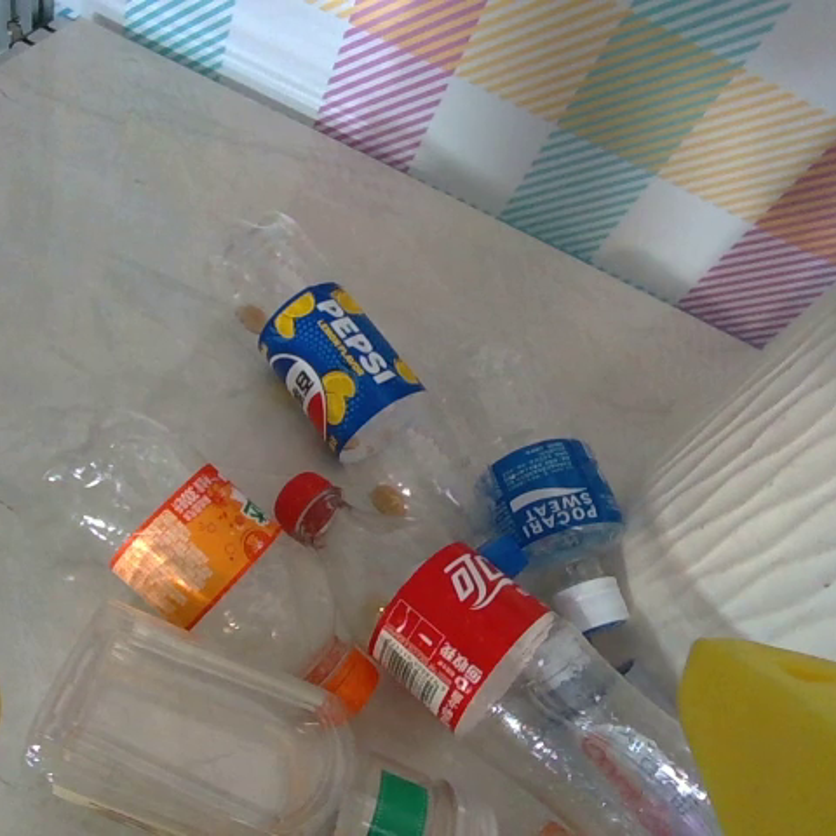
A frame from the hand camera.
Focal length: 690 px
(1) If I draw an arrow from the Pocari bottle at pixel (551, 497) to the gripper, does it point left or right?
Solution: left
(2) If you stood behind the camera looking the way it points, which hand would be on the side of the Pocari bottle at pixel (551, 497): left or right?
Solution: right
